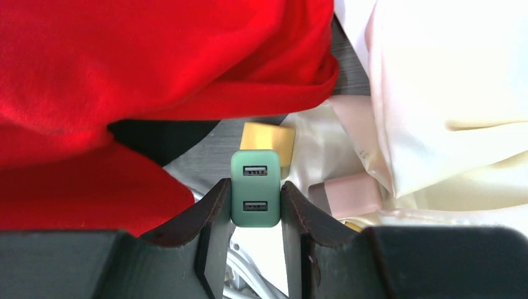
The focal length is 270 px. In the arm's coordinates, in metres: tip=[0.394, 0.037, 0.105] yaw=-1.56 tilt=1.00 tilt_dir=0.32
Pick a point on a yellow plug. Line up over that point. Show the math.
Yellow plug: at (264, 136)
Where the gripper would land: (255, 185)
Offset right in the image: about -0.021 m, after correcting for the viewing angle (in raw pixels, the point is right of the landing spot)
Offset up in the image: about 0.034 m
Image right, in the arm's axes = (cos(yaw), sin(yaw)) = (cos(-1.56), sin(-1.56)) = (0.011, -1.000)
Image up, in the arm's axes = (-sin(yaw), cos(yaw)) = (1.000, 0.011)
Move = offset right * image right + offset up * image up = -0.021 * (0.011, -1.000) + 0.034 * (1.000, 0.011) = (0.034, 0.021) m
Target = tip + move = (0.394, 0.037) + (0.034, 0.021) = (0.428, 0.058) m
Distance to move = sqrt(0.034^2 + 0.021^2) = 0.040 m
Lined up before the move (within 0.02 m)? 0.040 >= 0.02, so no
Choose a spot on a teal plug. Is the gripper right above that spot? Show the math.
Teal plug: at (255, 163)
Where the gripper would land: (255, 185)
Offset right in the image: about 0.007 m
Offset up in the image: about 0.012 m
Image right, in the arm's axes = (cos(yaw), sin(yaw)) = (cos(-1.56), sin(-1.56)) = (0.011, -1.000)
Image up, in the arm's axes = (-sin(yaw), cos(yaw)) = (1.000, 0.011)
Move = offset right * image right + offset up * image up = 0.007 * (0.011, -1.000) + 0.012 * (1.000, 0.011) = (0.012, -0.007) m
Target = tip + move = (0.394, 0.037) + (0.012, -0.007) = (0.406, 0.030) m
Distance to move = sqrt(0.012^2 + (-0.007)^2) = 0.014 m
Lined up (within 0.02 m)? 0.014 < 0.02, so yes
